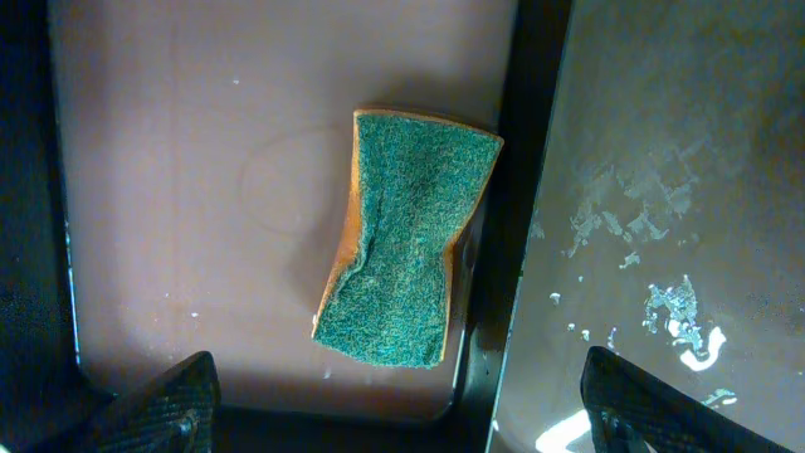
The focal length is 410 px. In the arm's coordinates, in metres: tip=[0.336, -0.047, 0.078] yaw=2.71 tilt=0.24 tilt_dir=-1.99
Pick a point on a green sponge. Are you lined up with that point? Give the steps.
Green sponge: at (423, 157)
Going straight down, the gripper lands at: (402, 288)
Error right in the picture ~ 0.006 m
Error up in the picture ~ 0.047 m
Picture right, in the arm's axes = (cos(yaw), sin(yaw)) = (cos(2.71), sin(2.71)) = (-0.908, 0.418)
Picture up, in the arm's axes = (-sin(yaw), cos(yaw)) = (-0.418, -0.908)
Move = error right * picture right + error up * picture up = 0.006 * (-0.908, 0.418) + 0.047 * (-0.418, -0.908) = (-0.025, -0.040) m
Goal = tip + move = (0.336, -0.047) + (-0.025, -0.040) = (0.311, -0.087) m
Distance to move = sqrt((-0.025)**2 + (-0.040)**2) = 0.047 m
Lined up (within 0.02 m)? 0.047 >= 0.02, so no
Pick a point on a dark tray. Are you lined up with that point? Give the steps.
Dark tray: at (48, 398)
Going straight down, the gripper lands at: (402, 288)
Error right in the picture ~ -0.147 m
Error up in the picture ~ -0.053 m
Picture right, in the arm's axes = (cos(yaw), sin(yaw)) = (cos(2.71), sin(2.71)) = (-0.908, 0.418)
Picture up, in the arm's axes = (-sin(yaw), cos(yaw)) = (-0.418, -0.908)
Move = error right * picture right + error up * picture up = -0.147 * (-0.908, 0.418) + (-0.053) * (-0.418, -0.908) = (0.156, -0.013) m
Goal = tip + move = (0.336, -0.047) + (0.156, -0.013) = (0.492, -0.060) m
Distance to move = sqrt(0.156**2 + (-0.013)**2) = 0.157 m
Lined up (within 0.02 m)? 0.157 >= 0.02, so no
